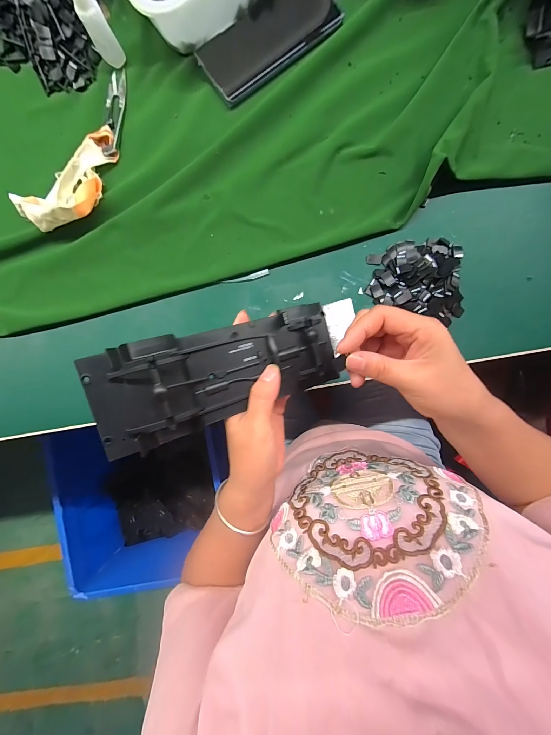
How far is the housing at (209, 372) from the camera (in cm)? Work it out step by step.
Edge pixels: (91, 412), (328, 329)
Real size ≈ 19.6 cm
Size in the image = √((328 − 91)² + (412 − 329)²) = 251 px
Focal length ≈ 270 px
Depth = focal length × real size ÷ size in the image = 270 × 19.6 ÷ 251 = 21.1 cm
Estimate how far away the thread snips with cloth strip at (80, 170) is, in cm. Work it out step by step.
Edge pixels: (126, 71), (13, 204)
Real size ≈ 19.6 cm
Size in the image = √((126 − 13)² + (204 − 71)²) = 175 px
Depth = focal length × real size ÷ size in the image = 270 × 19.6 ÷ 175 = 30.2 cm
